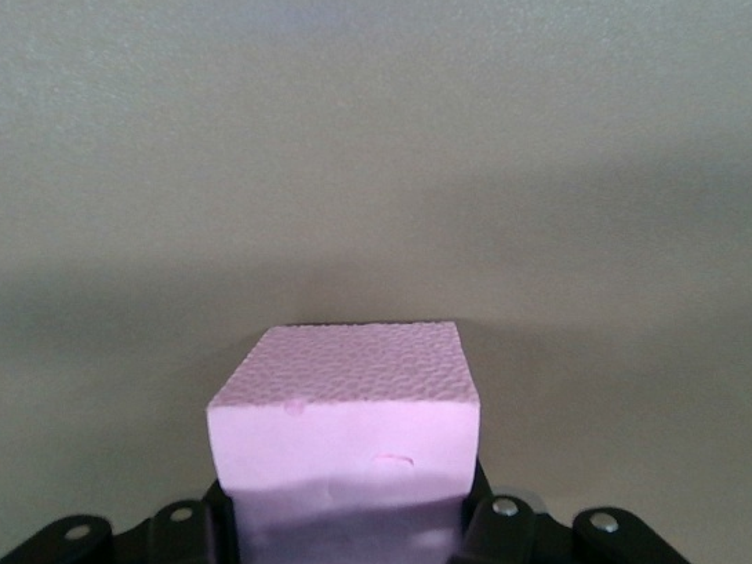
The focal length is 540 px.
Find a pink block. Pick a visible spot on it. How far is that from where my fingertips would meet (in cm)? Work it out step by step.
Where the fingertips would meet: at (358, 455), depth: about 16.4 cm
Pink block: at (342, 425), depth: about 11.3 cm
Forward = object depth - fingertip depth = 11.3 - 16.4 = -5.1 cm
Right of the fingertips: about 0.0 cm
Down from the fingertips: about -2.5 cm
Straight-line distance = sqrt(forward^2 + right^2 + down^2) = sqrt((-5.1)^2 + 0.0^2 + (-2.5)^2) = 5.7 cm
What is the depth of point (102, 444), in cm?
18.4
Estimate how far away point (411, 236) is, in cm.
16.8
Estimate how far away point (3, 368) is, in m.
0.177
